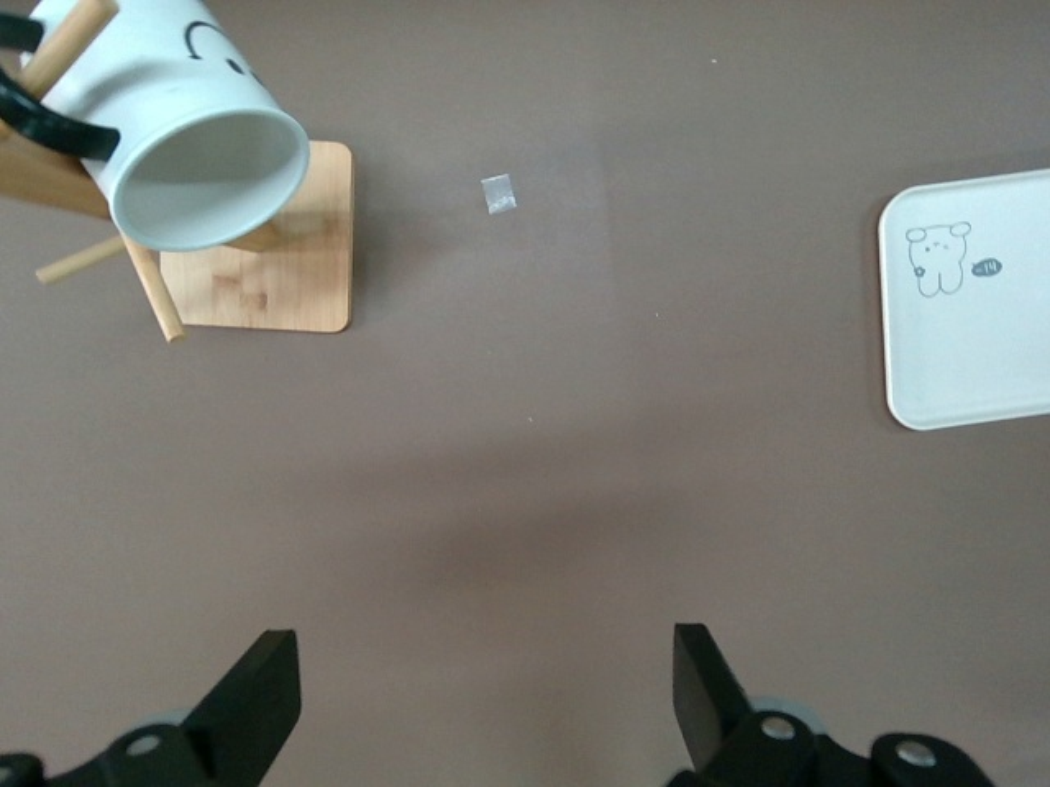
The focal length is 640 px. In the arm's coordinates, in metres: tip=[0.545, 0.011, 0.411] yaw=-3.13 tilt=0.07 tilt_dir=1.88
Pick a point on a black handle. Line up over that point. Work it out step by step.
Black handle: at (82, 140)
Going straight down, the gripper lands at: (509, 396)
Error right in the image ≈ -0.154 m
Error up in the image ≈ 0.149 m
Image right, in the arm's axes = (cos(yaw), sin(yaw)) = (cos(-3.13), sin(-3.13)) = (-1.000, -0.012)
Image up, in the arm's axes = (-sin(yaw), cos(yaw)) = (0.012, -1.000)
Move = error right * image right + error up * image up = -0.154 * (-1.000, -0.012) + 0.149 * (0.012, -1.000) = (0.156, -0.147) m
Target = tip + move = (0.545, 0.011) + (0.156, -0.147) = (0.701, -0.136) m
Distance to move = sqrt(0.156^2 + (-0.147)^2) = 0.214 m
Lined up before the move (within 0.02 m)? 0.214 >= 0.02, so no
